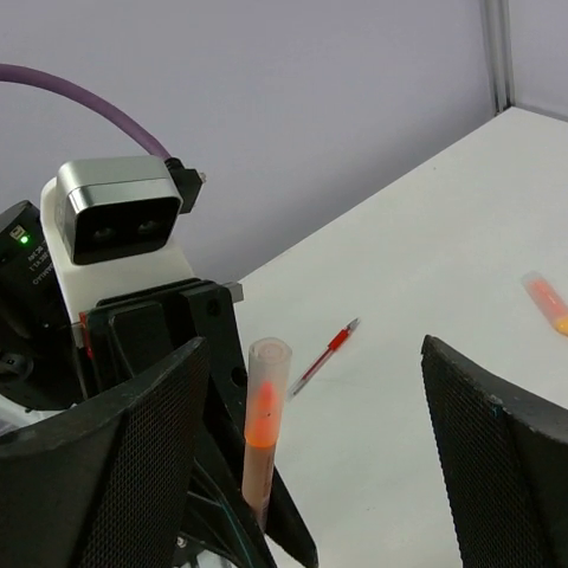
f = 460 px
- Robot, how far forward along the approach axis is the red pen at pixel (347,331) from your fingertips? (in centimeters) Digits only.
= 25.2
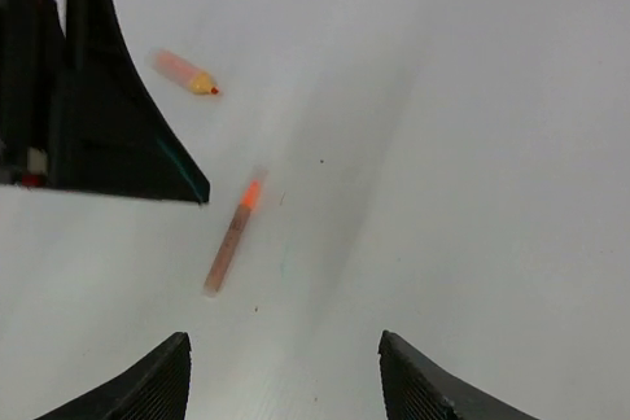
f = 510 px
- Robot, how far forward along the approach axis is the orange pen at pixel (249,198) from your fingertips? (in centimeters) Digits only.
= 24.5
